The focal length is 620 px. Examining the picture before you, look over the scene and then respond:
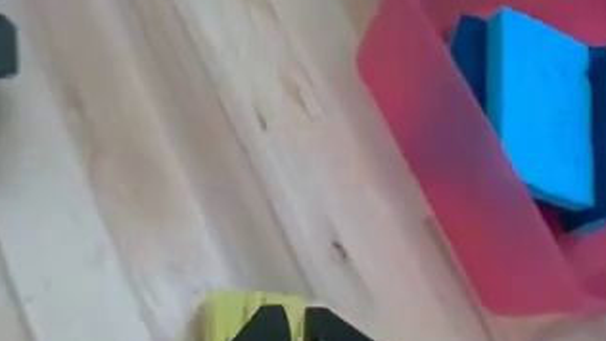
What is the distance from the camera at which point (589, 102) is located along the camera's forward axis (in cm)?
37.5

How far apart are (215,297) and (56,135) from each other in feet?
0.360

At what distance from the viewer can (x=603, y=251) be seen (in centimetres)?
36.9

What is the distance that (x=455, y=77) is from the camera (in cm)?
29.2

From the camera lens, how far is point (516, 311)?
0.313m

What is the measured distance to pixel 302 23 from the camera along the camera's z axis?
0.365m

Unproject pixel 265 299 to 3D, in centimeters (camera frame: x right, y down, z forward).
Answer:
(-1.6, 5.4, 25.3)

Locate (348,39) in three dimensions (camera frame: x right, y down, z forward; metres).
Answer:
(0.025, -0.075, 0.372)

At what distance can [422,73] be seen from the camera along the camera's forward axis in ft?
1.020

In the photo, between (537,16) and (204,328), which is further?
(537,16)

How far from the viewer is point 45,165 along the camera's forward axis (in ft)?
0.911

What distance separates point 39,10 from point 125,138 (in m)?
0.083

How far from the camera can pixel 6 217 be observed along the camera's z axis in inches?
10.30

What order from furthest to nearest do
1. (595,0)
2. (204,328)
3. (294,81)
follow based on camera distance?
1. (595,0)
2. (294,81)
3. (204,328)

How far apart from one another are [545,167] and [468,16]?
10.8 cm

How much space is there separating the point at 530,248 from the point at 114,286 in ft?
0.607

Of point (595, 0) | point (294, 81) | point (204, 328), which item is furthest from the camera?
point (595, 0)

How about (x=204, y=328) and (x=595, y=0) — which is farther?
(x=595, y=0)

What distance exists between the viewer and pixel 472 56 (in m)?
0.375

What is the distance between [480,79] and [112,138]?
0.206 meters

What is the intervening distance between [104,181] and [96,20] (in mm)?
91

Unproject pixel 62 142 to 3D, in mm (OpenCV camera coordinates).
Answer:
(-114, -13, 285)

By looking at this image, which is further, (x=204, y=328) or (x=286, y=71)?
(x=286, y=71)
